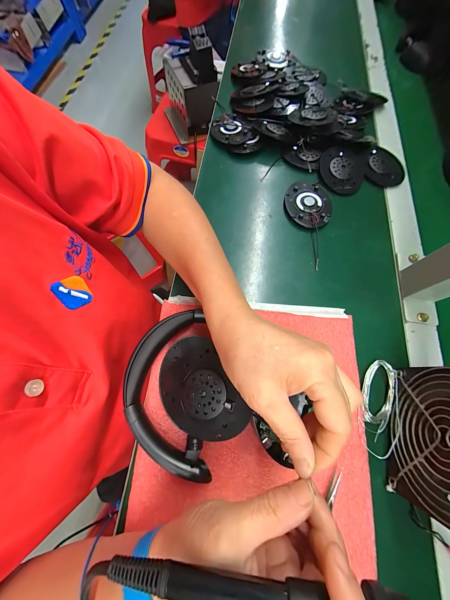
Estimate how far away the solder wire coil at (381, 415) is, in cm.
22.5
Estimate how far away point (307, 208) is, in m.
0.31
